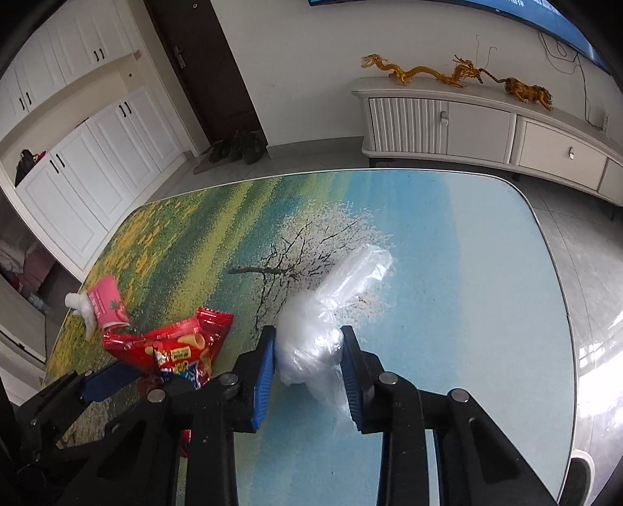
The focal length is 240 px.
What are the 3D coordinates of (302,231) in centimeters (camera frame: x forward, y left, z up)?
(19.1, 0.7, 1.7)

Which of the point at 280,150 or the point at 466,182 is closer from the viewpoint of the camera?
the point at 466,182

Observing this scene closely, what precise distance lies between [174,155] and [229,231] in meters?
2.21

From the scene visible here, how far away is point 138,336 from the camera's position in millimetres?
106

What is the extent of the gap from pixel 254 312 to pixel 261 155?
1492 mm

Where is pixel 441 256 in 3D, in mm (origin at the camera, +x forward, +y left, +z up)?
(144, -85, -1)

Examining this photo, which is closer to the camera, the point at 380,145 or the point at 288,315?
the point at 288,315

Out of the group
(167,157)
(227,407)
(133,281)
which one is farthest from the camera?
(167,157)

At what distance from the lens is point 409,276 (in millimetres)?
141

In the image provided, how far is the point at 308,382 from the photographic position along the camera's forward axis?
0.327 ft

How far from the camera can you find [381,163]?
974 millimetres

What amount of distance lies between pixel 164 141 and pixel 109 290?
215.2cm

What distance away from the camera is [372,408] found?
0.07 m

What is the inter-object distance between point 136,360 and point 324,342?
107 mm

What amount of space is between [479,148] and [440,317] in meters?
0.94

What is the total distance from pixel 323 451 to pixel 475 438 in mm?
74

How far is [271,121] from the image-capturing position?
1.20 meters

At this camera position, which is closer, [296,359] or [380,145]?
[296,359]

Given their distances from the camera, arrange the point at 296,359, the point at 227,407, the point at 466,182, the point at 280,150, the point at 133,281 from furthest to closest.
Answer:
1. the point at 280,150
2. the point at 133,281
3. the point at 466,182
4. the point at 296,359
5. the point at 227,407

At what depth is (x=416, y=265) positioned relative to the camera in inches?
5.68

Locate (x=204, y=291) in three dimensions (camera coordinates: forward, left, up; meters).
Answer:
(0.177, 0.084, -0.029)

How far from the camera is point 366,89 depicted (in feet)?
2.33

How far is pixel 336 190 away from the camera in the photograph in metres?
0.21
